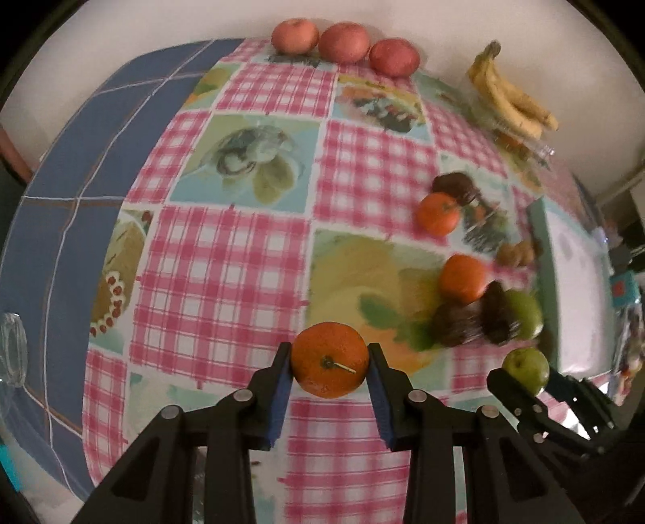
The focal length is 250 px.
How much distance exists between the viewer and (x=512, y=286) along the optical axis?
20.7 cm

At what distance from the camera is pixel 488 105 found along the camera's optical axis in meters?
0.22

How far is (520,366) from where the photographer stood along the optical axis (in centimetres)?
12.2

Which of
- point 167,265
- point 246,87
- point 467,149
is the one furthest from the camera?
point 467,149

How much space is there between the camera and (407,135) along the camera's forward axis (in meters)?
0.23

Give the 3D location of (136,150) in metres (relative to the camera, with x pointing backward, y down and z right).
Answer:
(-0.171, -0.138, -0.197)

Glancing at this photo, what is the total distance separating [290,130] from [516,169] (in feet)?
1.07

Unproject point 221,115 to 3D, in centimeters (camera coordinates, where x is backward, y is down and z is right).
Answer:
(-19.6, -17.3, -10.8)

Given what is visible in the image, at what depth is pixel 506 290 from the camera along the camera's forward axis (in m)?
0.19

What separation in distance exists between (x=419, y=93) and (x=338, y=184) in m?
0.25

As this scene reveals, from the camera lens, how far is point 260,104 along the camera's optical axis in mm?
206

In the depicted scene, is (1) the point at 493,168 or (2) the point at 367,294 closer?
(2) the point at 367,294

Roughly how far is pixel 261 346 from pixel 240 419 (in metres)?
0.09

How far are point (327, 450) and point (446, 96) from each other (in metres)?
0.49

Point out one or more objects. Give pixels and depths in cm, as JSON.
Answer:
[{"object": "orange", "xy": [329, 360], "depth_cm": 9.5}, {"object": "table", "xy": [226, 290], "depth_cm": 15.8}, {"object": "green fruit", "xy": [526, 370], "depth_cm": 11.8}]

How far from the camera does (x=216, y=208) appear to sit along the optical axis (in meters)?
0.17

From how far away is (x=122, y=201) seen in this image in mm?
157
